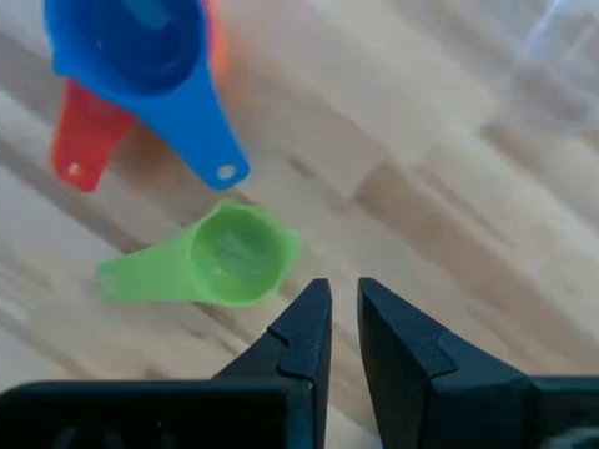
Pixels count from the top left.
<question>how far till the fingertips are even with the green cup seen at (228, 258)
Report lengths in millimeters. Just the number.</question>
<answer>164</answer>
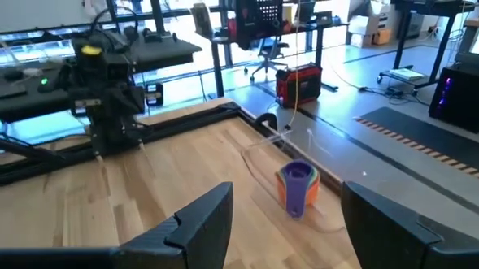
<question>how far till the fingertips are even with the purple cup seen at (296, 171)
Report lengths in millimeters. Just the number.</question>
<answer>374</answer>
